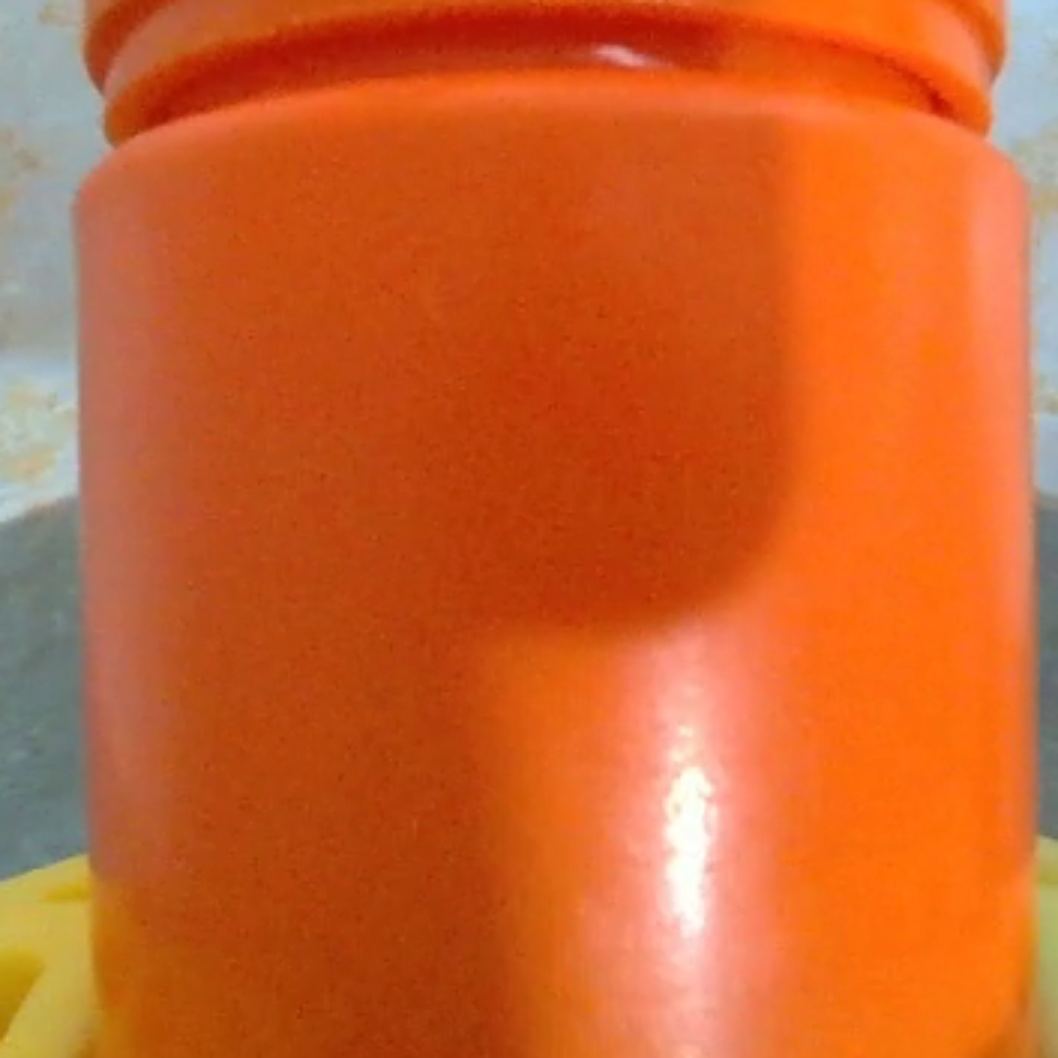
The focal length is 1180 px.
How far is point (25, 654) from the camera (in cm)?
45.4
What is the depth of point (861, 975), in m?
0.053
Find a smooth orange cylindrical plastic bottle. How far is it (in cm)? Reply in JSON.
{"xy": [555, 214], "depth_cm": 4.9}
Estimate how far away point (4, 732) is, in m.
0.411
